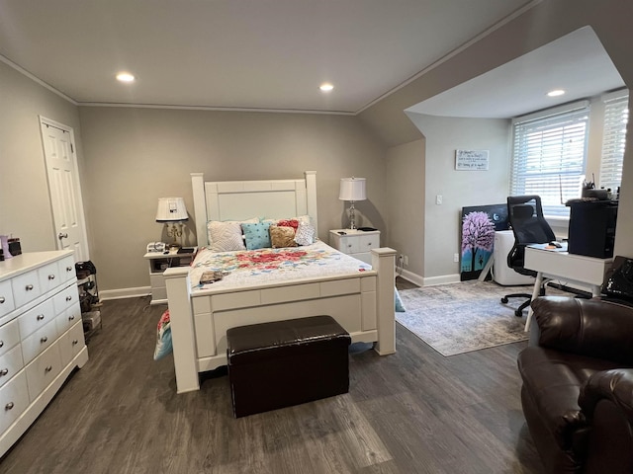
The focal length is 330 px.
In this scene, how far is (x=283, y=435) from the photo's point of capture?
1.77 metres

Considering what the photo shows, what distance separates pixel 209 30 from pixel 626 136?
280 centimetres

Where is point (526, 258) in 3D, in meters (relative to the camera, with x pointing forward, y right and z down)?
(3.01, 1.92, 0.19)

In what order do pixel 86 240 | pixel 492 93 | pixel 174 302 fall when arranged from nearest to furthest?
1. pixel 174 302
2. pixel 492 93
3. pixel 86 240

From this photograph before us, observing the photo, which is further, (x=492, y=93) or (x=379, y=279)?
(x=492, y=93)

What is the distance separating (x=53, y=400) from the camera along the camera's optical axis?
6.99 ft

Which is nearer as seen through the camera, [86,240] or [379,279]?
[379,279]

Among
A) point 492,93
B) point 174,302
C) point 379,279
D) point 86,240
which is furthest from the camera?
point 86,240

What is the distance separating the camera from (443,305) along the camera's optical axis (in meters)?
3.63

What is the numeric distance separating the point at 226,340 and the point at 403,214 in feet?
10.7

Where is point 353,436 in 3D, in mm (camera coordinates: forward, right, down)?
(1745, 196, 1061)

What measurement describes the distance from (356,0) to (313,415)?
2423 mm

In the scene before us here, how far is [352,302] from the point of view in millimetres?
2494

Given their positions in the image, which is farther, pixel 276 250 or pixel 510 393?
pixel 276 250

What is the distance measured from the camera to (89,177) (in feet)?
12.8

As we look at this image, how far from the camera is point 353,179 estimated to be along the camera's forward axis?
437 centimetres

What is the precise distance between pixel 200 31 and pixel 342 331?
7.19ft

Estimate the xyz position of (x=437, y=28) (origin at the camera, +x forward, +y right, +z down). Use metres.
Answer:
(2.22, 0.82, -1.41)

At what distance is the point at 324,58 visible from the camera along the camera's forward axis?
2.70 meters

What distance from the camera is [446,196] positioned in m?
4.28

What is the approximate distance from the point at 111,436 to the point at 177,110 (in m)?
3.54

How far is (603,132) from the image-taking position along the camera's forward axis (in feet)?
11.0

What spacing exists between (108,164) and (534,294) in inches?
189
